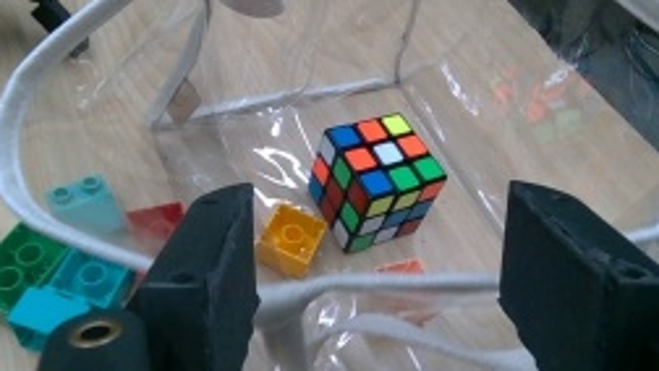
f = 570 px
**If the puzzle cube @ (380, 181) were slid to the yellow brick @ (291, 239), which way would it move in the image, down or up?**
down

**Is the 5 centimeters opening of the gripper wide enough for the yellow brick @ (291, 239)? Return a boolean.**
true

